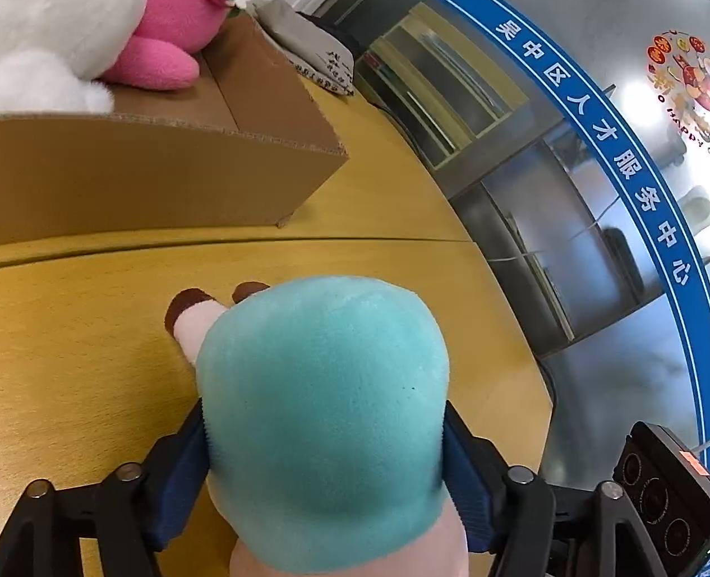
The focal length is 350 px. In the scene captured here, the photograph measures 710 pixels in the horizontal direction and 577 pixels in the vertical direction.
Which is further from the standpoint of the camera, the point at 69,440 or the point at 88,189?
the point at 88,189

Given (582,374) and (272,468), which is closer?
(272,468)

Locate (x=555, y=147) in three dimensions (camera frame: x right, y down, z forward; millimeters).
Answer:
(426, -297, 594)

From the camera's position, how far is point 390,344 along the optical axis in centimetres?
8.8

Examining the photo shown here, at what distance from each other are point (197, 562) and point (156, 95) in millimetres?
321

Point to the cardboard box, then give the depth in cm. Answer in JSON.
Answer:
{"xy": [105, 177], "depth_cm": 11.6}

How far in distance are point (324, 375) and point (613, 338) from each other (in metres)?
0.745

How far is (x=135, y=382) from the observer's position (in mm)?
123

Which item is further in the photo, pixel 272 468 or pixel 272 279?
pixel 272 279

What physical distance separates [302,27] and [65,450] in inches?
29.28

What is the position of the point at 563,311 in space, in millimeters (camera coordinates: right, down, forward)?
(446, 43, 639)

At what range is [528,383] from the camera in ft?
1.763

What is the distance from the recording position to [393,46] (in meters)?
0.756

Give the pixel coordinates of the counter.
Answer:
(21,373)

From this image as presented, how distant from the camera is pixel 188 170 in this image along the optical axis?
147mm

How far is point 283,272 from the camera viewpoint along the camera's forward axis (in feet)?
0.750

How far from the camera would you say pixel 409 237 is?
1.436 ft

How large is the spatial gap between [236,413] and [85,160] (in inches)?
4.57

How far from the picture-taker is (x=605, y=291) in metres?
0.580
